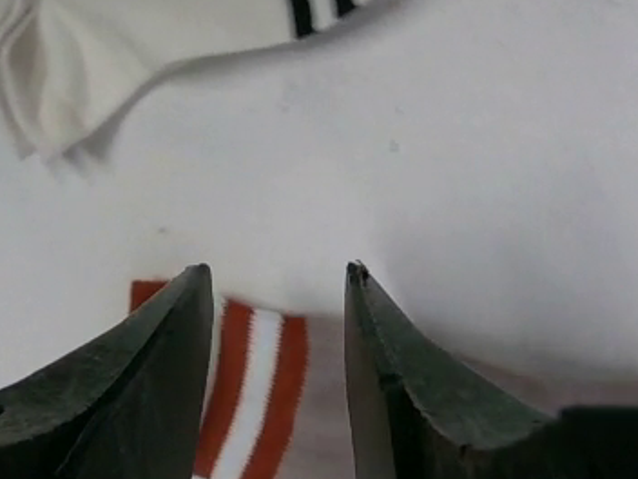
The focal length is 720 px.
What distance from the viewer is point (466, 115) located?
0.201 m

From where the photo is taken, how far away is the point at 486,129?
0.660 feet

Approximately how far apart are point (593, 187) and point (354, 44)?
7.8 centimetres

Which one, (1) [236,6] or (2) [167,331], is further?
(1) [236,6]

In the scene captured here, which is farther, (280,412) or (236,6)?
(280,412)

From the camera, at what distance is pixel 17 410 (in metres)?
0.077

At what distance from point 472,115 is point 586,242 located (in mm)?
48

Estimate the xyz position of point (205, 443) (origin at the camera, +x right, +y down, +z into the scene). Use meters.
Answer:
(-0.038, 0.068, 0.242)

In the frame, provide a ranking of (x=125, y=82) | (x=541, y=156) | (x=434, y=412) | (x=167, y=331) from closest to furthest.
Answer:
(x=434, y=412), (x=167, y=331), (x=541, y=156), (x=125, y=82)

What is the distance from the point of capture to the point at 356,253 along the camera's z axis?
0.721 feet

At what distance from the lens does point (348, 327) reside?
142mm

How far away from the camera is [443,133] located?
0.204 meters

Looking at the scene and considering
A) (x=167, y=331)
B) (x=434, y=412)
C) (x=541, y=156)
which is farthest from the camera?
(x=541, y=156)

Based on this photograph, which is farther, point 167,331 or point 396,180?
point 396,180

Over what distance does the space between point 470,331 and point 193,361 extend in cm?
11.2

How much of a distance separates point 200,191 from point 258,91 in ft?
0.123

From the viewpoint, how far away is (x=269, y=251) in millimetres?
226

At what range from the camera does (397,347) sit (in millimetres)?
101

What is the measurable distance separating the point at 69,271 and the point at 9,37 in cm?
8.1

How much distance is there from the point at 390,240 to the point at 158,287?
7.8 cm

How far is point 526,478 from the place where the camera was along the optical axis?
4.2 cm

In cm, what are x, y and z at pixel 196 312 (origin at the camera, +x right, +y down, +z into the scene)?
(-2.3, 1.4, 13.5)

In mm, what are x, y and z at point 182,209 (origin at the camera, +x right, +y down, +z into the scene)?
(-44, -10, 229)
